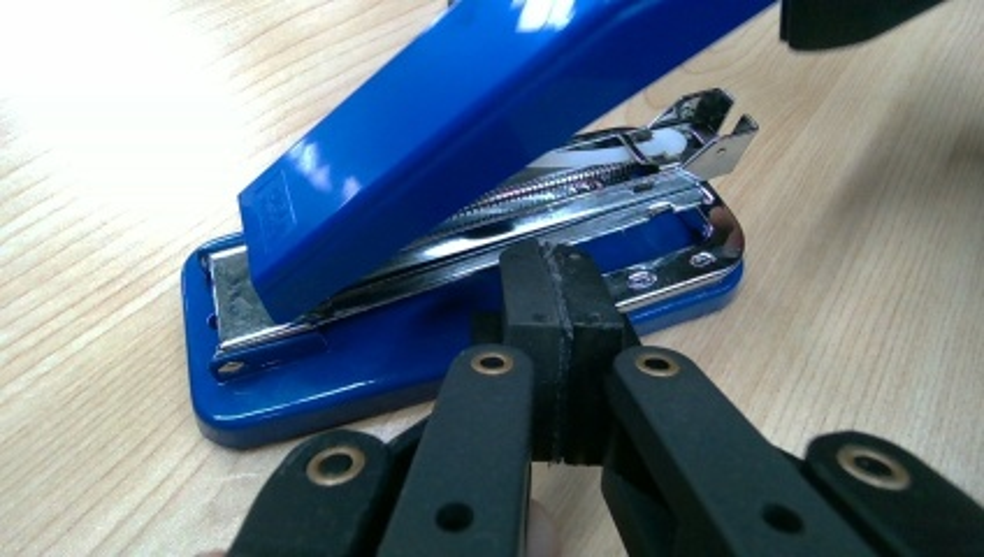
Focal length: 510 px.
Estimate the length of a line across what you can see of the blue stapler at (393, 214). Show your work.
Real size ≈ 13.1 cm
Edges: (183, 279), (727, 113)
Apparent size = √((727 - 183)² + (279 - 113)²) = 569 px
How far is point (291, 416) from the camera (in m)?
0.099
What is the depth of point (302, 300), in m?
0.095
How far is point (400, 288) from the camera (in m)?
0.103
